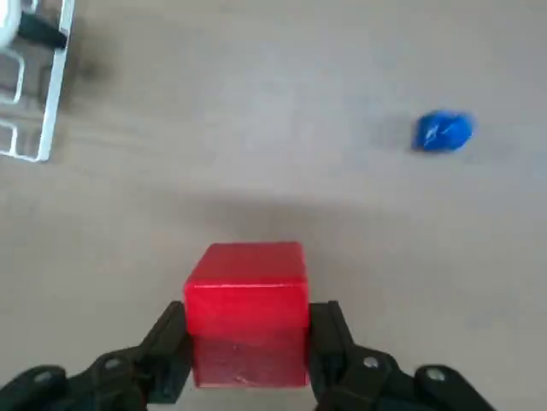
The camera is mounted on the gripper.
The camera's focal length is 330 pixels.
<question>What's the as-the-crow-flies distance from the blue wooden cube at 443,132 to the red wooden cube at 246,300?</question>
<answer>24.7 centimeters.</answer>
<question>open gripper how much for the blue wooden cube at 443,132?</question>
<answer>3.7 centimeters.</answer>
<question>Could you estimate how far the red wooden cube at 246,300 is from the camera?</question>
<answer>11.8 centimeters.</answer>
<question>Whats the length of the blue wooden cube at 443,132</question>
<answer>5.6 centimeters.</answer>
